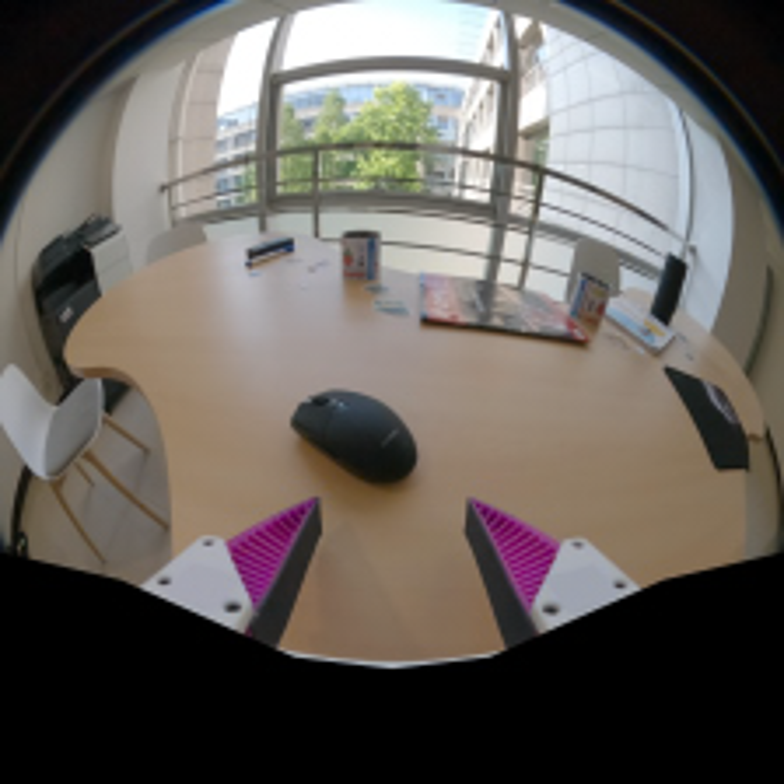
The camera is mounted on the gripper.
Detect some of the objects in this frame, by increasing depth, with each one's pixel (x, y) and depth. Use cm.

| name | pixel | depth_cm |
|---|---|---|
| black computer mouse | [358, 432] | 22.0 |
| white mug | [589, 299] | 44.6 |
| white mug | [358, 250] | 49.2 |
| white chair | [183, 236] | 109.7 |
| white chair | [589, 257] | 115.9 |

